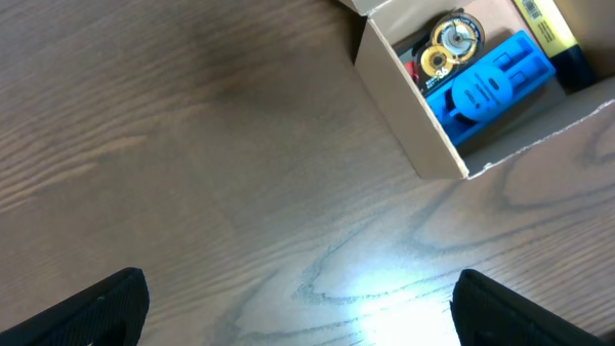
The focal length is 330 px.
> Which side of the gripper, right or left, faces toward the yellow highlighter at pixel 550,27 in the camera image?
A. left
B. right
B
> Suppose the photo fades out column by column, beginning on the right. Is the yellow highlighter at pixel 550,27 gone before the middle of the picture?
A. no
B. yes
B
